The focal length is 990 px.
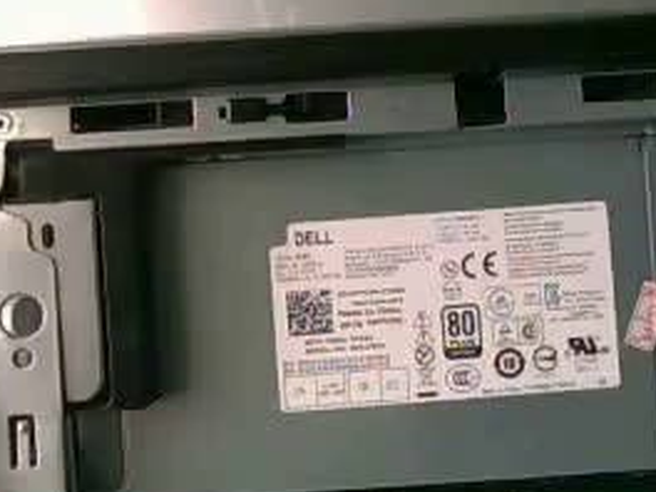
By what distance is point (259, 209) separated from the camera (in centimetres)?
22.5

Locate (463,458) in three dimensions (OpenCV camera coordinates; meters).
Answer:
(0.031, 0.048, 0.224)

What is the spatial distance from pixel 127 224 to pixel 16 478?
0.058m

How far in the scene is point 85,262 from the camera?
8.50 inches

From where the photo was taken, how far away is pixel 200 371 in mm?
227

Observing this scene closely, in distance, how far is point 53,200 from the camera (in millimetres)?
217

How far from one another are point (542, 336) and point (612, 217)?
0.031m

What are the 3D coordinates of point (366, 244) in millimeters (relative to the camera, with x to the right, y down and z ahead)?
(9, 0, 223)

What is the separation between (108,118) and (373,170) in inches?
2.33

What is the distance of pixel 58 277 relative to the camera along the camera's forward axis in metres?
0.216

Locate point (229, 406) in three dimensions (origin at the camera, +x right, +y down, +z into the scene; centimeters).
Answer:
(-2.2, 3.6, 22.7)

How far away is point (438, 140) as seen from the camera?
0.219 metres

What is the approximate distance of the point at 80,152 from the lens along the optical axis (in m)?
0.218

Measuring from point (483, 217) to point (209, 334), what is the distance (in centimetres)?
6.7

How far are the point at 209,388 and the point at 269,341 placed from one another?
1.7 cm

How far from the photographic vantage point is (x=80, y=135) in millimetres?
217

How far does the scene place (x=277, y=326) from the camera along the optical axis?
22.5 centimetres

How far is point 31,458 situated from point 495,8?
0.784 feet
